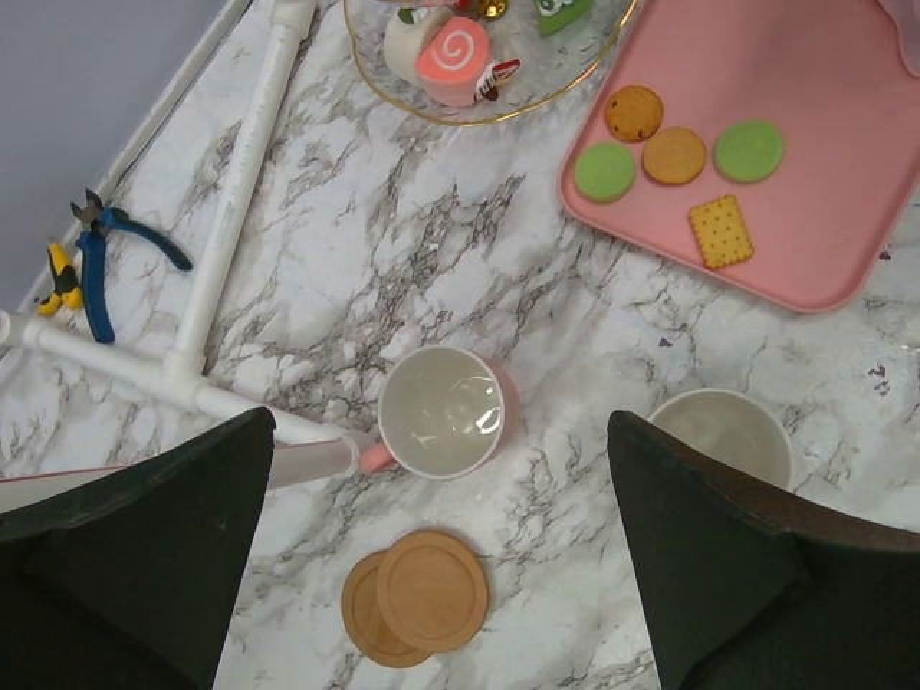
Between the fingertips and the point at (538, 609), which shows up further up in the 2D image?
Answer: the fingertips
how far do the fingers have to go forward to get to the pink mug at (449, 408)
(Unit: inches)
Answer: 6.5
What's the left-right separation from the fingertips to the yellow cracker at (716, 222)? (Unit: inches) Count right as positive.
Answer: 7.3
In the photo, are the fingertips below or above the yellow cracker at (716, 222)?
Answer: below
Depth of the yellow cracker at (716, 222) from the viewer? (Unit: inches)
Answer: 15.6
